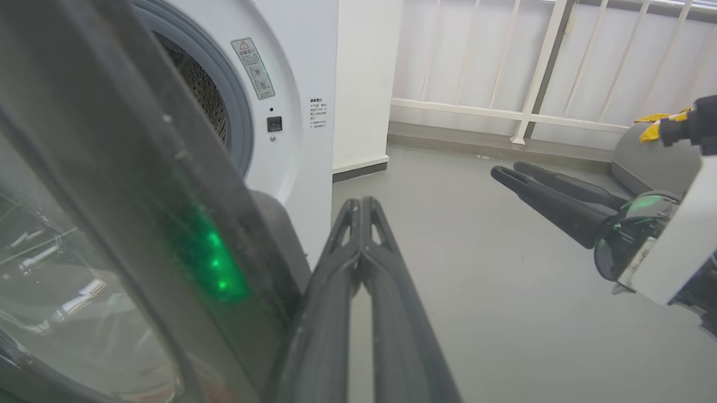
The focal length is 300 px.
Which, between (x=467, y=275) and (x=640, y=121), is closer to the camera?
(x=467, y=275)

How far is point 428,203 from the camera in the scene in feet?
3.908

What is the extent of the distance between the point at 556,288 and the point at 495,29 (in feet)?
4.166

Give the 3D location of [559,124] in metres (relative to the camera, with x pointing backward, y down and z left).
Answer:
(-1.546, -0.416, -1.082)

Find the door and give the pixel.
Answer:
[101, 191]

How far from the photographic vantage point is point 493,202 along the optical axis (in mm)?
1236

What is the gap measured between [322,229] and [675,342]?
93.8 cm

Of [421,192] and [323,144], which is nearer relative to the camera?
[323,144]

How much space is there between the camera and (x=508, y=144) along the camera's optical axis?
1.649 metres

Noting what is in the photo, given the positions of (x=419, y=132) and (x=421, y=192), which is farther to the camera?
(x=419, y=132)

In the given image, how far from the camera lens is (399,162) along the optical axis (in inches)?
58.81

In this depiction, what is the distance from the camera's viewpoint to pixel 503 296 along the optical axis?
2.683 ft

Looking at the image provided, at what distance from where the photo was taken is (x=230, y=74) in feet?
1.286

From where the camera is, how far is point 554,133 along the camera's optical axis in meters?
1.600

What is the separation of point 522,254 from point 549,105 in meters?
1.027

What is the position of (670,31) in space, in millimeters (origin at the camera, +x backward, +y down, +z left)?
(-1209, -774, -1419)

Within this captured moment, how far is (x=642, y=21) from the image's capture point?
122.7 centimetres

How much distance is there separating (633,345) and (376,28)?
1249 millimetres
